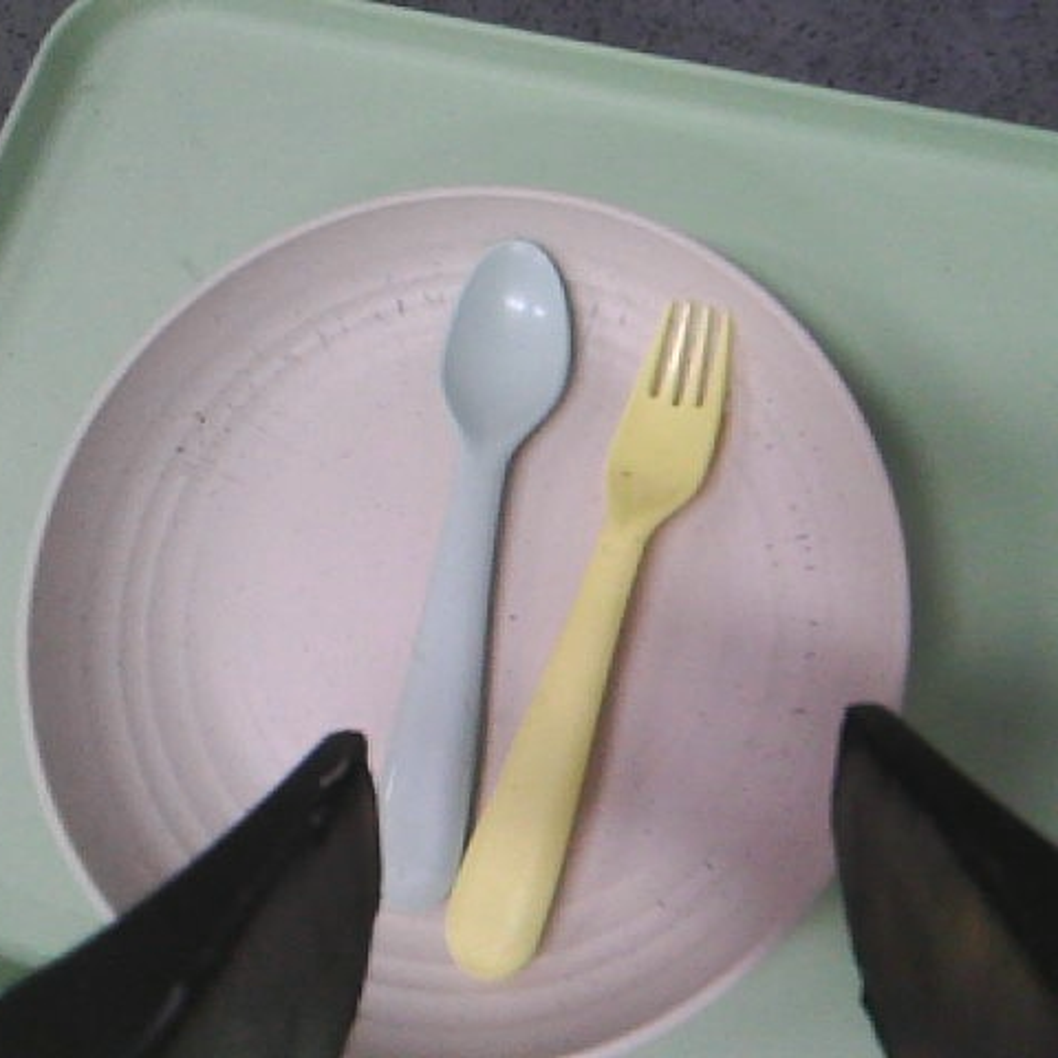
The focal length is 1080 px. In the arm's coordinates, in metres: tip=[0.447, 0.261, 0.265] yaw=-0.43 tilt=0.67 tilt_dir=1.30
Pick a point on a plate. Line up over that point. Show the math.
Plate: at (245, 508)
Spot straight below the gripper: (701, 820)
Error right in the picture ≈ -0.110 m
Error up in the picture ≈ 0.078 m
Picture right, in the arm's axes = (cos(yaw), sin(yaw)) = (cos(-0.43), sin(-0.43)) = (0.909, -0.417)
Picture up, in the arm's axes = (-sin(yaw), cos(yaw)) = (0.417, 0.909)
Move = error right × picture right + error up × picture up = -0.110 × (0.909, -0.417) + 0.078 × (0.417, 0.909) = (-0.067, 0.117) m
New position = tip + move = (0.447, 0.261) + (-0.067, 0.117) = (0.380, 0.378) m
Length of the move = √((-0.067)² + 0.117²) = 0.135 m
Lined up before the move (within 0.02 m)? 0.135 ≥ 0.02, so no
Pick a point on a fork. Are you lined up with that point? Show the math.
Fork: at (662, 446)
Spot straight below the gripper: (701, 820)
Error right in the picture ≈ -0.005 m
Error up in the picture ≈ 0.089 m
Picture right, in the arm's axes = (cos(yaw), sin(yaw)) = (cos(-0.43), sin(-0.43)) = (0.909, -0.417)
Picture up, in the arm's axes = (-sin(yaw), cos(yaw)) = (0.417, 0.909)
Move = error right × picture right + error up × picture up = -0.005 × (0.909, -0.417) + 0.089 × (0.417, 0.909) = (0.033, 0.083) m
New position = tip + move = (0.447, 0.261) + (0.033, 0.083) = (0.480, 0.344) m
Length of the move = √(0.033² + 0.083²) = 0.089 m
Lined up (within 0.02 m)? 0.089 ≥ 0.02, so no
